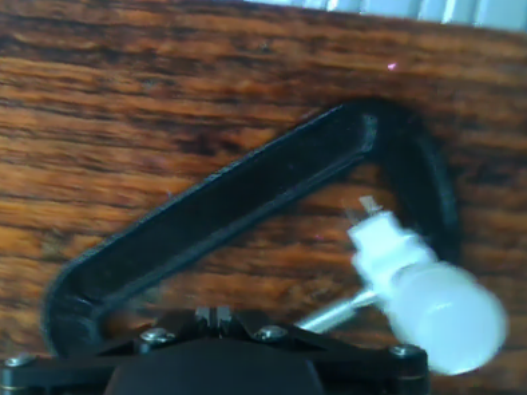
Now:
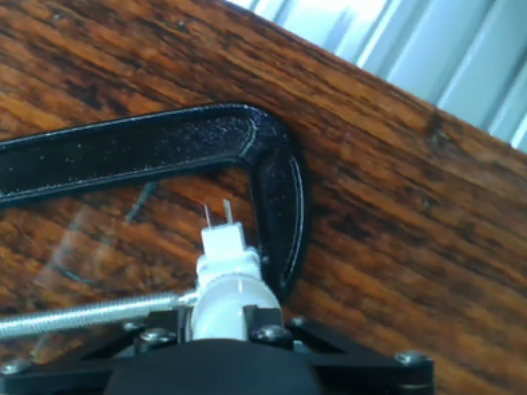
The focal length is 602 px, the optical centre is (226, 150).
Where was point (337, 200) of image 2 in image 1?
[467, 155]
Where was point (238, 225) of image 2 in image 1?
[387, 214]
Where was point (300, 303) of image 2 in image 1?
[469, 262]
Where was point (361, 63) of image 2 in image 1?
[449, 16]
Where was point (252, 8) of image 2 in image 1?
[325, 3]
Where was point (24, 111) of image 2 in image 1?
[147, 183]
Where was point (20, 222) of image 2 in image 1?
[180, 285]
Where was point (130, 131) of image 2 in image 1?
[253, 167]
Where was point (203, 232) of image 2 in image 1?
[350, 231]
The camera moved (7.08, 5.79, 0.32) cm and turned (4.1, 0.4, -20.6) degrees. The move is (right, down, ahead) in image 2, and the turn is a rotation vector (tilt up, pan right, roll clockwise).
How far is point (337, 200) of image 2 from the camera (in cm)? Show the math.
Match in image 1: (467, 155)
Lens distortion: small
Without the rotation = (467, 155) rotated by (-4.1, -0.4, 20.6) degrees = (439, 282)
Shift in x = 439 − 337 = 102 px
Pixels from centre = 439 − 226 = 213 px
Depth = (focal length × move right − pixels from centre × move ahead) ÷ shift = (602 × 7.08 − 213 × 0.32) ÷ 102 = (4262.16 − 68.16) ÷ 102 = 4194 ÷ 102 = 41.1 cm
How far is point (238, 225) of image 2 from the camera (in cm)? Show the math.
Match in image 1: (387, 214)
Lens distortion: small
Without the rotation = (387, 214) rotated by (-4.1, -0.4, 20.6) degrees = (344, 310)
Shift in x = 344 − 238 = 106 px
Pixels from centre = 344 − 226 = 118 px
Depth = (focal length × move right − pixels from centre × move ahead) ÷ shift = (602 × 7.08 − 118 × 0.32) ÷ 106 = (4262.16 − 37.76) ÷ 106 = 4224.4 ÷ 106 = 39.9 cm
